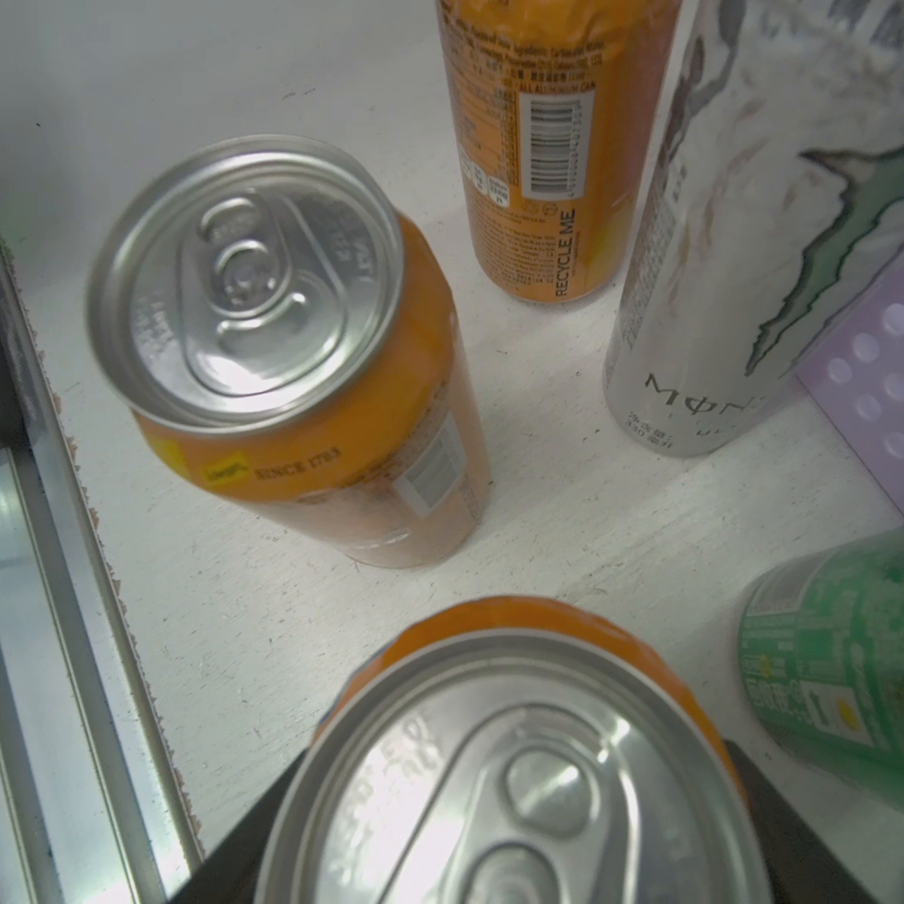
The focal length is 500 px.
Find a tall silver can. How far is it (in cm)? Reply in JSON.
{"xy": [847, 111], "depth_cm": 7.0}
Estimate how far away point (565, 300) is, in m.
0.20
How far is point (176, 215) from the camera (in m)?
0.09
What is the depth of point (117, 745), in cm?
17.3
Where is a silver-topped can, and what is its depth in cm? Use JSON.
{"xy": [275, 322], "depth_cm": 8.2}
